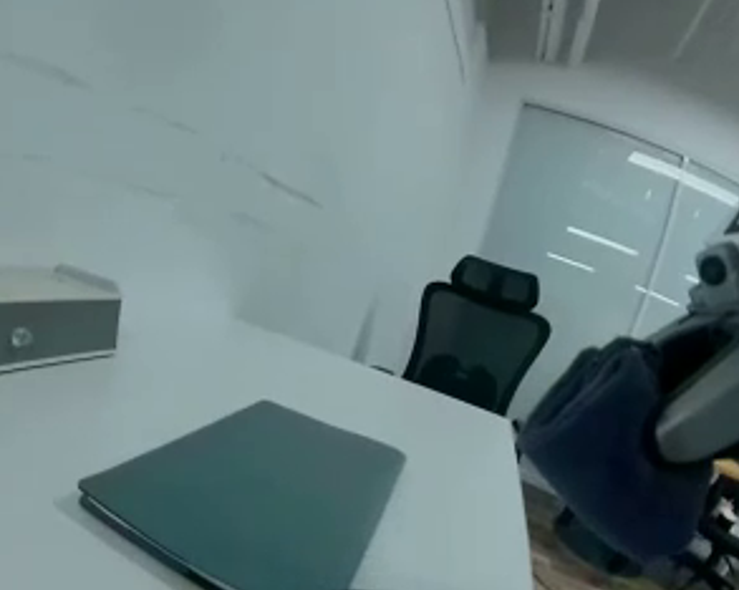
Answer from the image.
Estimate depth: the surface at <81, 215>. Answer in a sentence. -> From where the picture was taken, the surface at <81, 215> is about 41.6 centimetres away.
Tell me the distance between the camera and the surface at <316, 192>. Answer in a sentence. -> The distance between the camera and the surface at <316, 192> comes out to 94.7 centimetres.
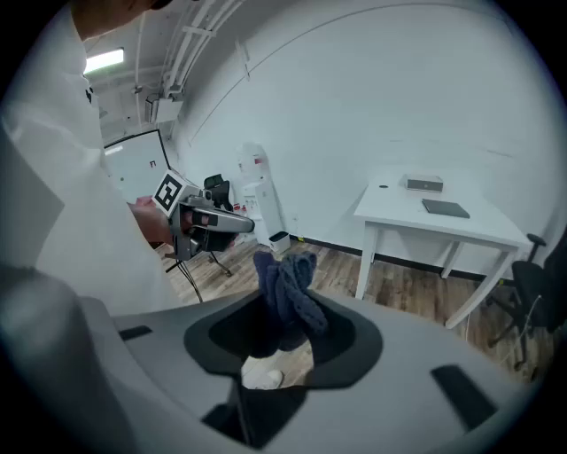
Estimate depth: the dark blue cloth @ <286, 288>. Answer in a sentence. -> From where the picture was taken, the dark blue cloth @ <286, 288> is about 8.8 centimetres away.
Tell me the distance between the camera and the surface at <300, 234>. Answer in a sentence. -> The distance between the camera and the surface at <300, 234> comes out to 149.4 centimetres.
